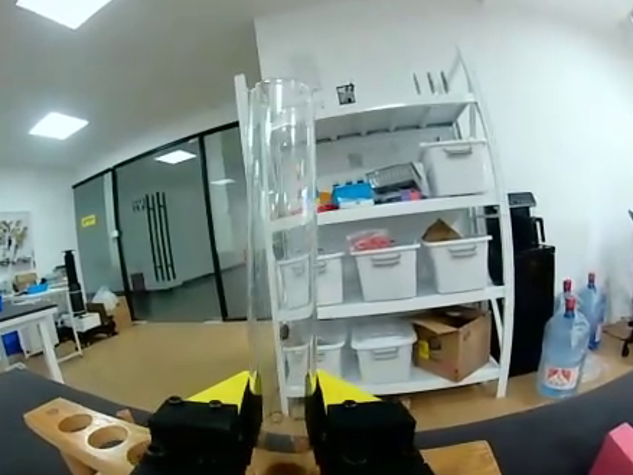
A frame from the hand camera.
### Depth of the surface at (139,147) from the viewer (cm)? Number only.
346.0

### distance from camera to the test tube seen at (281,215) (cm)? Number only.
9.6

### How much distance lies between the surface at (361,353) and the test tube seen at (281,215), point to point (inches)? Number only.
52.3

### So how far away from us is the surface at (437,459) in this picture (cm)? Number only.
7.8

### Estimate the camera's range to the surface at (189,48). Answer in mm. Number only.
2131

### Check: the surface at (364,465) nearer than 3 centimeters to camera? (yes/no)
no

